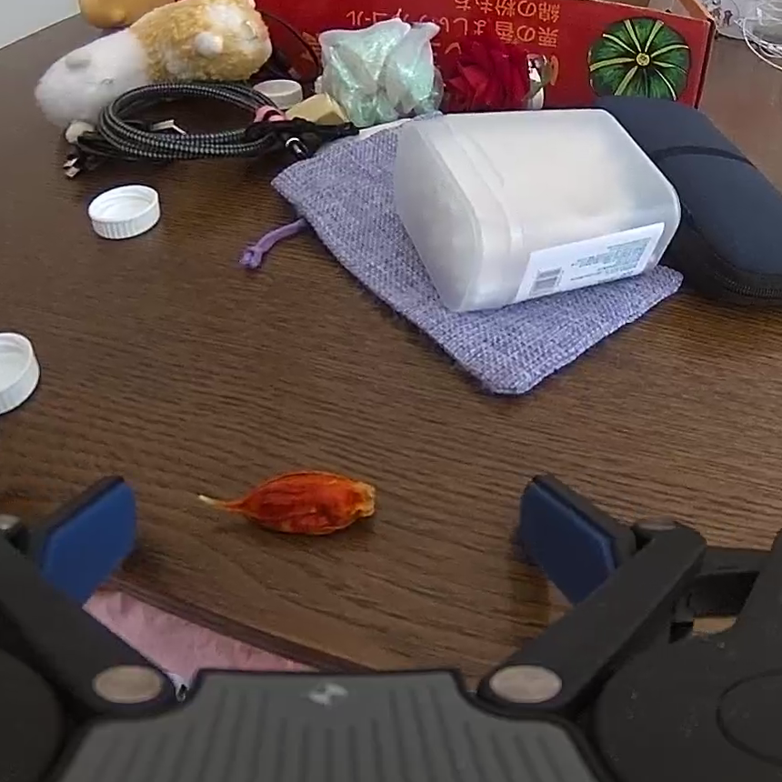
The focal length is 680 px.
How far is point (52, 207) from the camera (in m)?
0.293
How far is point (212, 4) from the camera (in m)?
0.319
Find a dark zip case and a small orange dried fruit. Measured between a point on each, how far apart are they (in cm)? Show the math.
Dark zip case: at (730, 207), depth ≈ 21.8 cm
Small orange dried fruit: at (296, 503), depth ≈ 15.4 cm
Difference across the image ≈ 17.9 cm
Depth difference = 21.8 - 15.4 = 6.4 cm
Distance = sqrt(difference across the image^2 + depth difference^2) = sqrt(17.9^2 + 6.4^2) = 19.0 cm
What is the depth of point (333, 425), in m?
0.186
